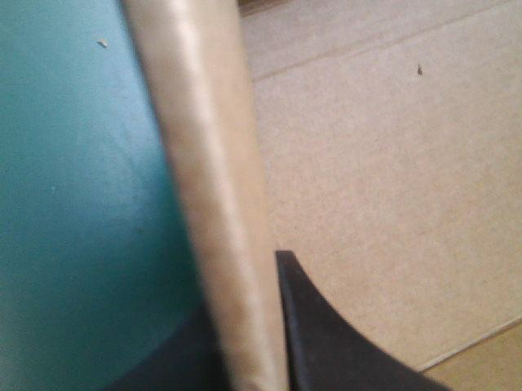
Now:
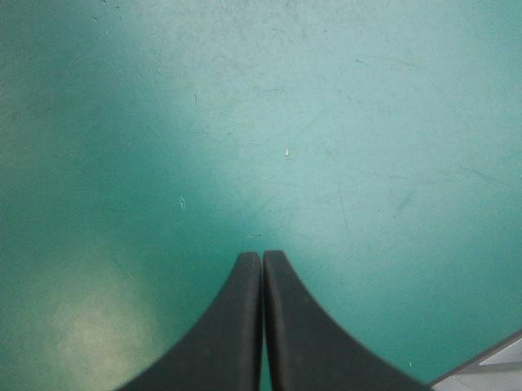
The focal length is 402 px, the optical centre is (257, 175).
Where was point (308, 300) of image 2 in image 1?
on the gripper
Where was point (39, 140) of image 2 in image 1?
out of view
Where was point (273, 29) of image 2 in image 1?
out of view
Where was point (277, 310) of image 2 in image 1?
on the gripper
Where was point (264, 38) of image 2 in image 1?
out of view
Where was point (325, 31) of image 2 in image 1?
out of view
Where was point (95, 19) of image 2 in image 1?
out of view
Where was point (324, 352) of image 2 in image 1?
on the gripper
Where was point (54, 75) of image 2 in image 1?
out of view
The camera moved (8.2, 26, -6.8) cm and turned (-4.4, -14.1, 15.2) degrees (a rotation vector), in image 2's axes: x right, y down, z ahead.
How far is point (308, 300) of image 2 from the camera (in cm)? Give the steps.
In image 1: it moves with the camera, so can't triangulate
Depth by eye: about 8.8 cm
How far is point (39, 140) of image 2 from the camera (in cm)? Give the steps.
In image 1: out of view, so can't triangulate
Depth by eye: about 26.4 cm
